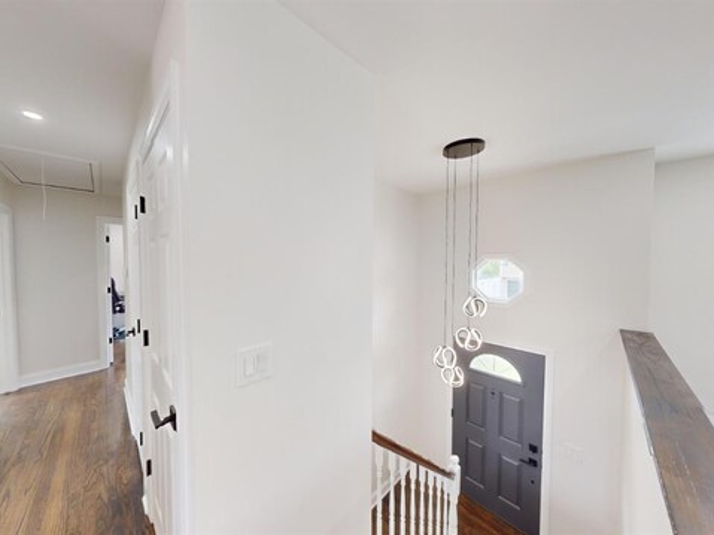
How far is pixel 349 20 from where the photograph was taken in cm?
109

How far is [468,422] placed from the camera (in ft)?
11.5

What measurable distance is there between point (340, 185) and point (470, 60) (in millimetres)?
816

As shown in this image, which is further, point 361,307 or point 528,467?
point 528,467

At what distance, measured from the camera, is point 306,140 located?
3.64 feet

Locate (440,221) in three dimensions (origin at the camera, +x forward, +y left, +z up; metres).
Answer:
(3.71, -0.94, 0.55)

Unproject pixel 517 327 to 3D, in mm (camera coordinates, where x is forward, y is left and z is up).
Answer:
(3188, -1558, -593)

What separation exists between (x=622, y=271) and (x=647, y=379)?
1283mm

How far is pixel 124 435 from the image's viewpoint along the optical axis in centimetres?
247

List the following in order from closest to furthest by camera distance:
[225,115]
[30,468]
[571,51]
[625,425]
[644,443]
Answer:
[225,115]
[571,51]
[644,443]
[30,468]
[625,425]

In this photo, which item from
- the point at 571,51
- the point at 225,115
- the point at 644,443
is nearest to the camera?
the point at 225,115

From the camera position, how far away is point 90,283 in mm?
3774

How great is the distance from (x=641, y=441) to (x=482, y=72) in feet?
6.88

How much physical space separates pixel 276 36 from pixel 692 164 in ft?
11.9

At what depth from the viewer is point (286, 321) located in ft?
3.48

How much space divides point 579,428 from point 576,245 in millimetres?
1594

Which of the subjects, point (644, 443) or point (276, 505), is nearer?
point (276, 505)

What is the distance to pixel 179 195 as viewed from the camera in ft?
2.83

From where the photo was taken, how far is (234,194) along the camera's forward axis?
0.91 m

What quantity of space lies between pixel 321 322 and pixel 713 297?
3561 millimetres

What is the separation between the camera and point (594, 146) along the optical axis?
2.47 metres

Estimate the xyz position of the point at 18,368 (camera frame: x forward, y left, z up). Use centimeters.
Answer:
(322, 396, -118)

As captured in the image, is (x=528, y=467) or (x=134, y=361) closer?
(x=134, y=361)
